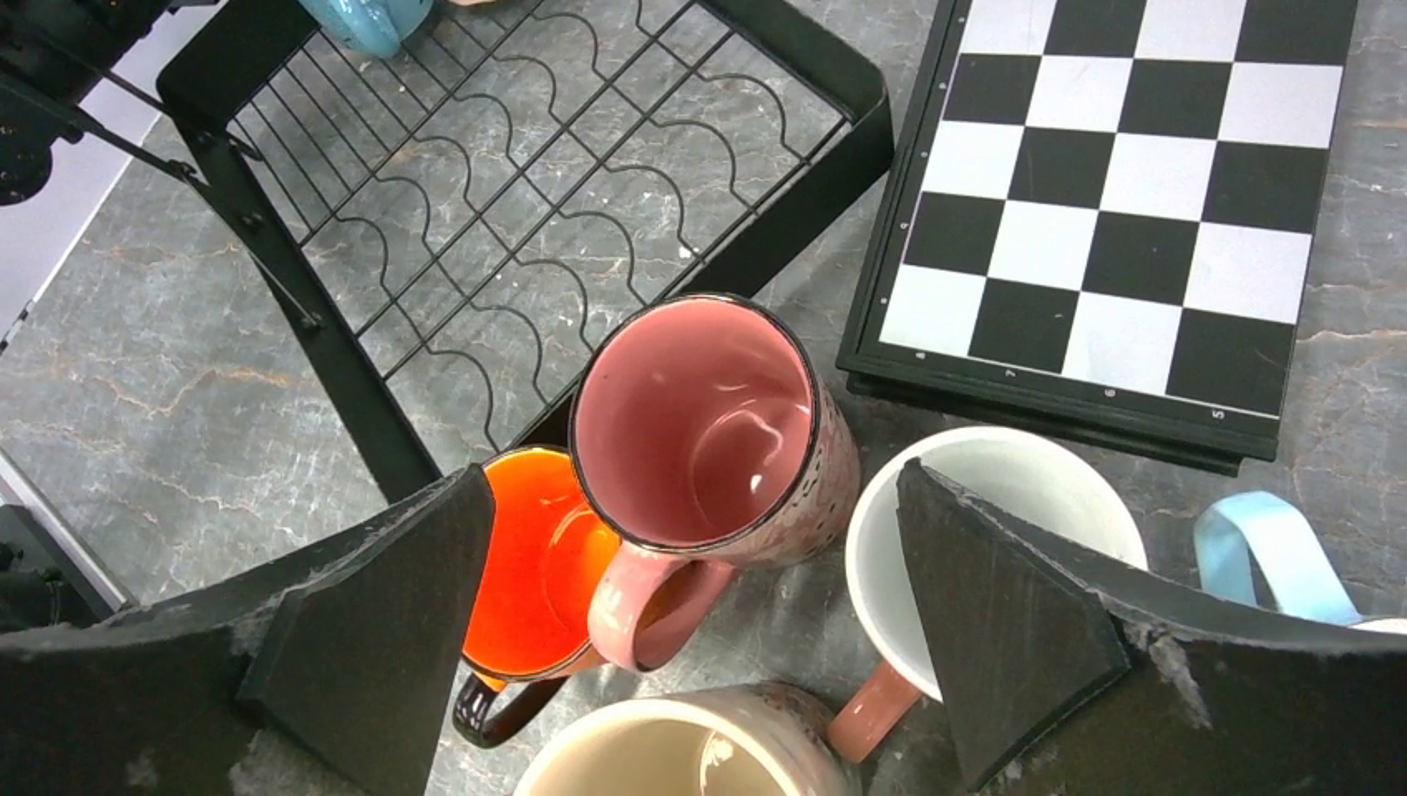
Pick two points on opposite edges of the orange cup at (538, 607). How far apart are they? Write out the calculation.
True span ~ 11.6 cm
Edge pixels: (524, 725), (559, 449)
Span in the image = sqrt((559 - 524)**2 + (725 - 449)**2) = 278 px
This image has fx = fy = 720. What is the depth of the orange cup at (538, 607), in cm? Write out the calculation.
Depth = focal length * true span / span in the image = 720 * 11.6 / 278 = 30.0 cm
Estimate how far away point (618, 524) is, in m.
0.23
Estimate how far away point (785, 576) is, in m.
0.33
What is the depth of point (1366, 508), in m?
0.26
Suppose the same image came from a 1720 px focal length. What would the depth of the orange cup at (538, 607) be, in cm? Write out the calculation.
Depth = focal length * true span / span in the image = 1720 * 11.6 / 278 = 71.8 cm
